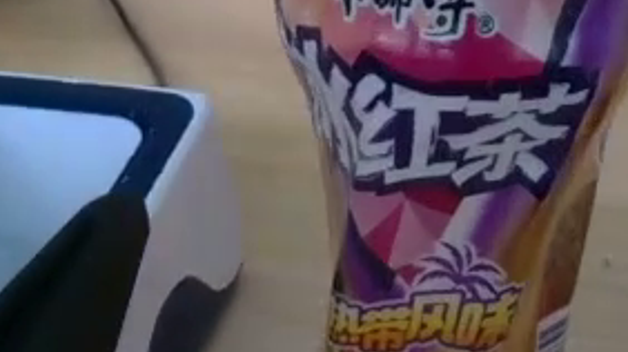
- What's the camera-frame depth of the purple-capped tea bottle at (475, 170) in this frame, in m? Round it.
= 0.11
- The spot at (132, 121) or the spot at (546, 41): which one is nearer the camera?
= spot at (546, 41)
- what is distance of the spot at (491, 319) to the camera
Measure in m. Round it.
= 0.13
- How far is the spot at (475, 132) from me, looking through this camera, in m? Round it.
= 0.10
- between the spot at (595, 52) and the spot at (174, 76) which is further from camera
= spot at (174, 76)
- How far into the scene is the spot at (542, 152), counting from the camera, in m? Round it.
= 0.11
